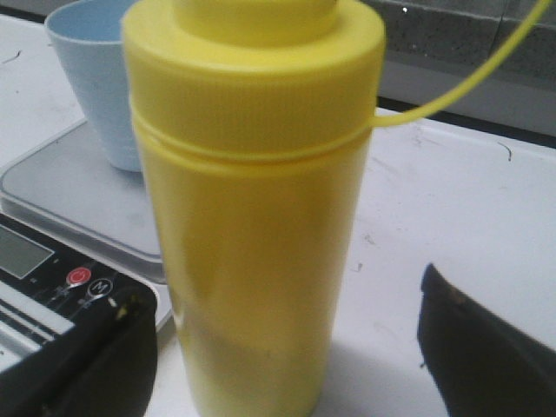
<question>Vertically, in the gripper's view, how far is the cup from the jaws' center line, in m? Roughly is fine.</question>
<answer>0.08 m up</answer>
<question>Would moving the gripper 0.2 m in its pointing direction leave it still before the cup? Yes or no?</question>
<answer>no</answer>
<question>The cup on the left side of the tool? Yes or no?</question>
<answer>yes</answer>
